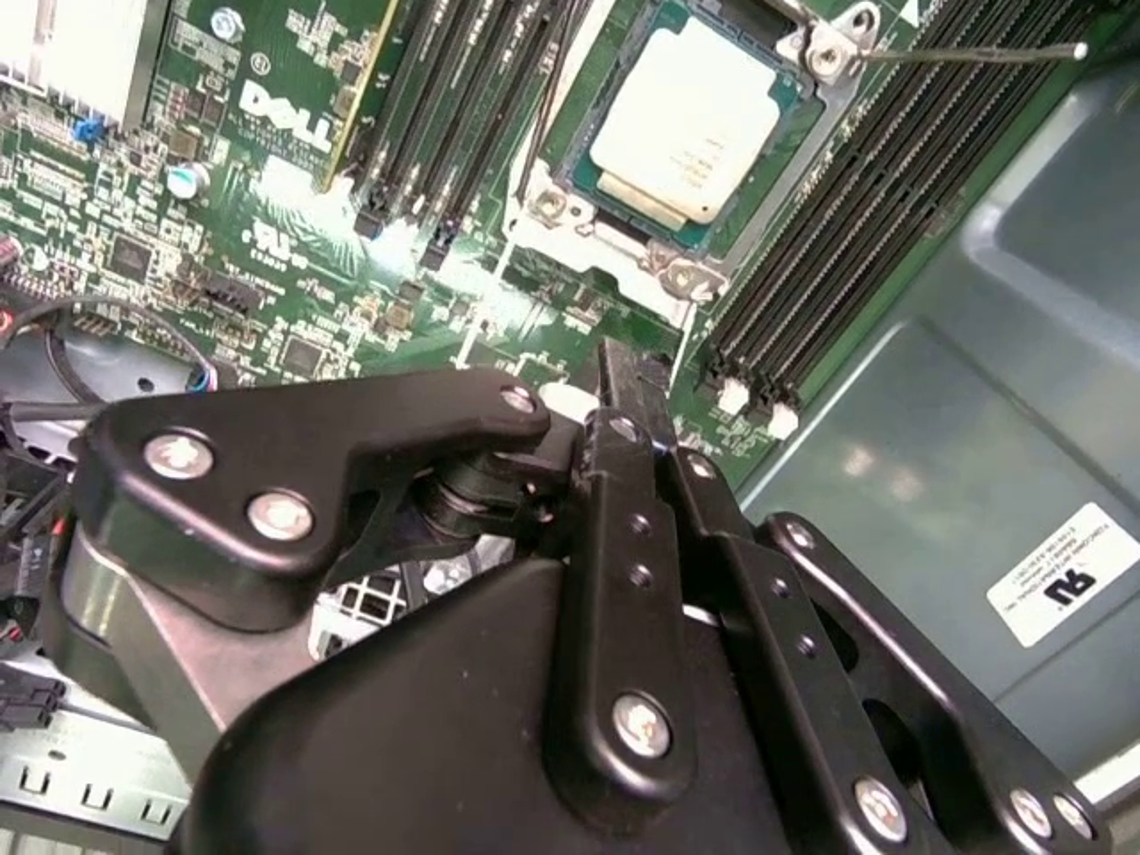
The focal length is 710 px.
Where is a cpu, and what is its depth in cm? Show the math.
Position in the image: (695, 127)
Endpoints: (621, 87), (753, 165)
Apparent size = √((753 - 621)² + (165 - 87)²) = 153 px
Real size ≈ 4.3 cm
Depth = focal length · real size / apparent size = 710 · 4.3 / 153 = 20.0 cm
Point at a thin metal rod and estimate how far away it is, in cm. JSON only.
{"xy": [969, 56], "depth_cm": 14.9}
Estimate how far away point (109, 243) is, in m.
0.216
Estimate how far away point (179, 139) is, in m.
0.197
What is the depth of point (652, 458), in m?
0.130
